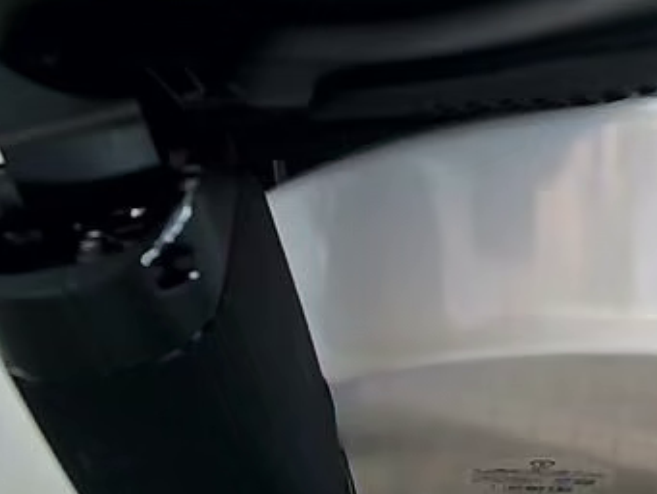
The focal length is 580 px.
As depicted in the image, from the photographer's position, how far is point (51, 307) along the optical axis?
54mm

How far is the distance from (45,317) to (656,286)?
79 mm

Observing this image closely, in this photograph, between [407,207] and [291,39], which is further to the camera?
[407,207]

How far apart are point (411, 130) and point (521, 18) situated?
29 millimetres

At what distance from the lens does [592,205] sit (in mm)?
81

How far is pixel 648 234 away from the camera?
81mm

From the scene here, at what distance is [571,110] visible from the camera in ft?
0.259

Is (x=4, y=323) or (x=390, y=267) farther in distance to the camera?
(x=390, y=267)

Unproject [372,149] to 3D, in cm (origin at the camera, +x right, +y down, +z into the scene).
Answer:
(0.6, -1.4, 8.5)

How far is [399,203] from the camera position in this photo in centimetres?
8.6

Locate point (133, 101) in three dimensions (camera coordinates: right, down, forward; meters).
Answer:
(-0.019, -0.014, 0.059)

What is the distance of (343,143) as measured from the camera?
0.083m

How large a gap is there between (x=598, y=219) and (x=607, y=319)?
1.5cm

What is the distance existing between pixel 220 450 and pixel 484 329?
0.042 meters

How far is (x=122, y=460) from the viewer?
2.51 inches

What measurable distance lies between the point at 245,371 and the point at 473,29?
0.131 feet

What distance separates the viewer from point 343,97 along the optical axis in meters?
0.064

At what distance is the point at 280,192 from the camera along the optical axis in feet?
0.294

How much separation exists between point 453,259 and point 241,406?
39mm

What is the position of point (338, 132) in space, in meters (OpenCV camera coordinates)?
(0.001, -0.015, 0.081)
